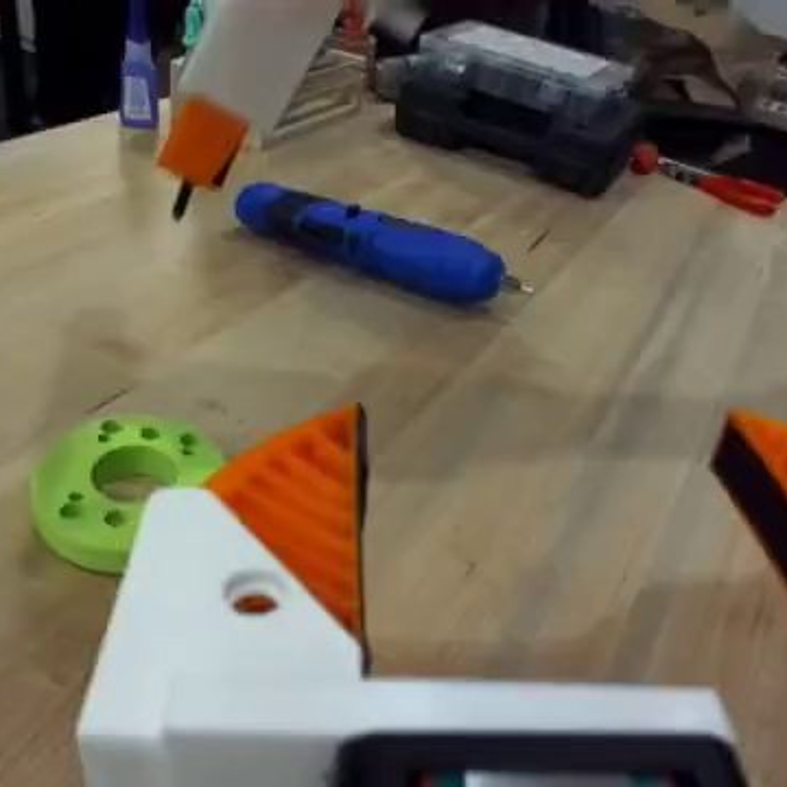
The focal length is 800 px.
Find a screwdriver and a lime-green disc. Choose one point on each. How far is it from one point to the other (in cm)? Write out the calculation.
Screwdriver: at (431, 261), depth ≈ 55.3 cm
Lime-green disc: at (130, 451), depth ≈ 37.9 cm
Gap in the image plane ≈ 20.1 cm
Depth gap = 55.3 − 37.9 = 17.4 cm
Straight-line distance = √(gap in the image plane² + depth gap²) = √(20.1² + 17.4²) = 26.6 cm
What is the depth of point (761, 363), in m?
0.57
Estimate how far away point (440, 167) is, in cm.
79.1
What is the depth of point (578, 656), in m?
0.34
